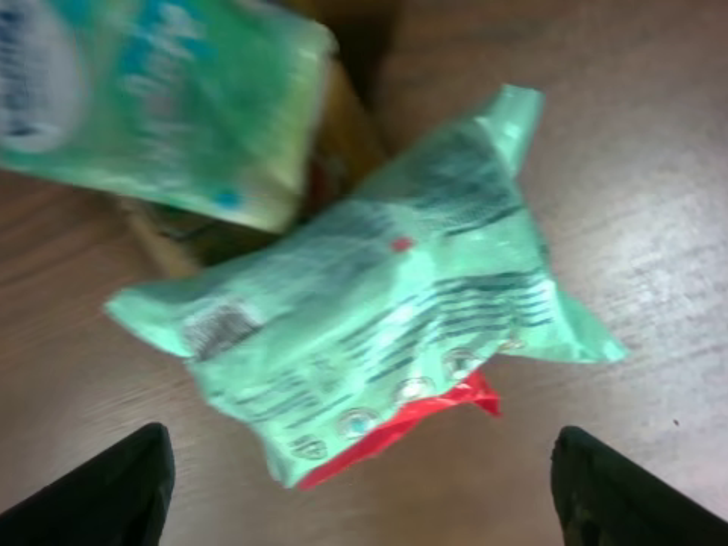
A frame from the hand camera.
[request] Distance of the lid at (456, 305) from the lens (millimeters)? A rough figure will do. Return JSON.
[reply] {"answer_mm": null}
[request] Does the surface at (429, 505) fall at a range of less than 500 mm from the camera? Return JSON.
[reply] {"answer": true}
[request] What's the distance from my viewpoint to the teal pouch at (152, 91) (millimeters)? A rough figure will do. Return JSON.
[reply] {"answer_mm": 107}
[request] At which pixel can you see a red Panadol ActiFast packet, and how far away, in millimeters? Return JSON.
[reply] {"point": null, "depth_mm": null}
